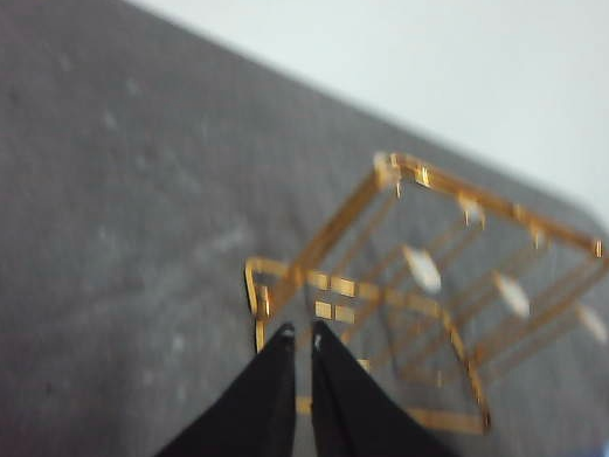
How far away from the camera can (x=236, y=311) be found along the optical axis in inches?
15.93

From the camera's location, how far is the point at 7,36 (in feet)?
1.554

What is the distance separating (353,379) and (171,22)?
2.171 feet

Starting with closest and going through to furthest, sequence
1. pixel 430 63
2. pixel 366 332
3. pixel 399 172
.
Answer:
pixel 399 172
pixel 366 332
pixel 430 63

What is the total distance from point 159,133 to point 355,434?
460 mm

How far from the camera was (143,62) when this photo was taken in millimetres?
566

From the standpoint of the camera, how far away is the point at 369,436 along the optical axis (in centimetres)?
7.7

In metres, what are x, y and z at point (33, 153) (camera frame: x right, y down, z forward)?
(-0.204, -0.056, 0.400)

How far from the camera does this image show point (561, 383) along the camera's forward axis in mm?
588

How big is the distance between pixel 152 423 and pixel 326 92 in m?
0.576

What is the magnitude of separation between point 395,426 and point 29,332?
289mm

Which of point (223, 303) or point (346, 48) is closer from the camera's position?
point (223, 303)

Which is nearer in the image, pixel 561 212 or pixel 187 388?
pixel 187 388

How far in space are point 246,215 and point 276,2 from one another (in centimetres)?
34.8

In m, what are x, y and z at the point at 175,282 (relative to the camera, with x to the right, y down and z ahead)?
(-0.095, 0.040, 0.392)

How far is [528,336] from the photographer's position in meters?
0.619

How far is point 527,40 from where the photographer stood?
79.4 cm

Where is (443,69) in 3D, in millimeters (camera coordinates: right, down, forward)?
(212, -242, 803)

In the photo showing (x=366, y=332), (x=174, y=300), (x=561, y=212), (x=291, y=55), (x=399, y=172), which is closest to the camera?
(x=399, y=172)

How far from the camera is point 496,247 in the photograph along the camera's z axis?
0.735 m

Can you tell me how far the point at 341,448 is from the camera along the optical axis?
0.082 metres

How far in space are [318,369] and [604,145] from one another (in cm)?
104.6

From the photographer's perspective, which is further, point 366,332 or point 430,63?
point 430,63
